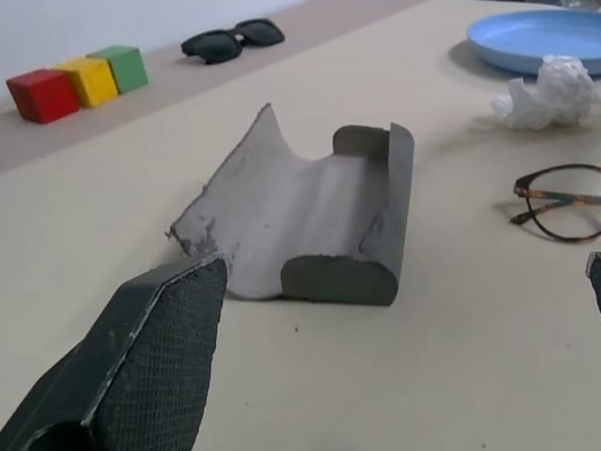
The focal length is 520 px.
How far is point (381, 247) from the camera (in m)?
0.244
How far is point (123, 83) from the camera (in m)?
0.546
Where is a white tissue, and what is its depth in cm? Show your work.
Pixel: (563, 99)
Endpoints: (504, 122), (589, 77)
Apparent span = sqrt((589 - 504)^2 + (122 - 77)^2) = 96 px
True span: about 7.1 cm
Distance = focal length * true span / apparent span = 520 * 7.1 / 96 = 38.5 cm
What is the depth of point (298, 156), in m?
0.388
